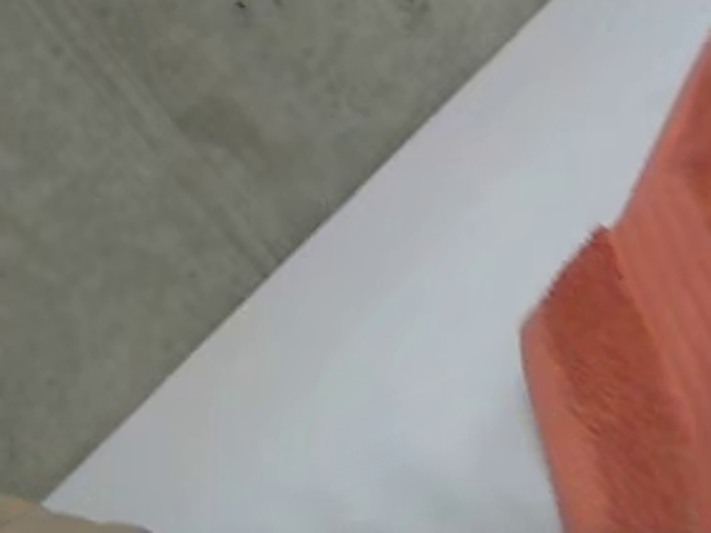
[request] How far does the point at column 341, row 324 lie from the point of view of this shot?
[reply] Roughly 514 mm
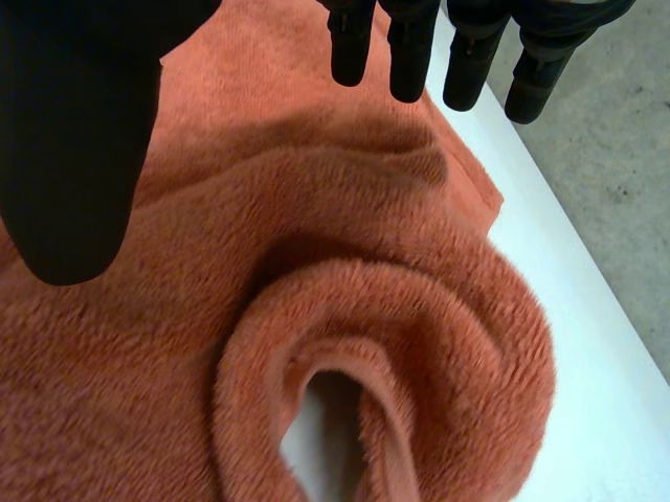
[request] How far does the point at column 509, row 157 lie from the point of view of this shot?
[reply] Roughly 537 mm
